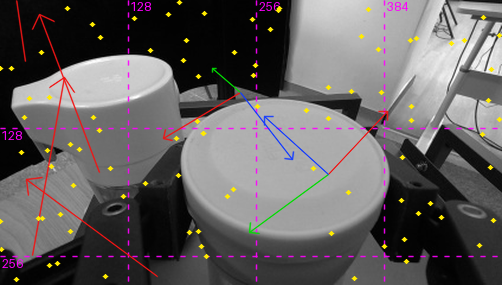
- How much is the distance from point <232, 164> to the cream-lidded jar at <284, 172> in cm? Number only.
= 1.4
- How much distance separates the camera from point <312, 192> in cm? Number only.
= 6.3
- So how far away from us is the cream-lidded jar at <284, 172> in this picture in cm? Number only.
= 6.8
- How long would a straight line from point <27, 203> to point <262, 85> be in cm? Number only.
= 116.2
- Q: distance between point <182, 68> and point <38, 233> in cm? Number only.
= 103.1
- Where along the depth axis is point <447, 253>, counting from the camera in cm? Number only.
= 6.1
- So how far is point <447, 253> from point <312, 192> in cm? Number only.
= 3.5
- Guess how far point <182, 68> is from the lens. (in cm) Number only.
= 122.9
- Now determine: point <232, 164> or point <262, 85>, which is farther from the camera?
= point <262, 85>
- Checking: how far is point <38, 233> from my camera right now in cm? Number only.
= 31.1
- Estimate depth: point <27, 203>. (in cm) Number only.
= 34.7
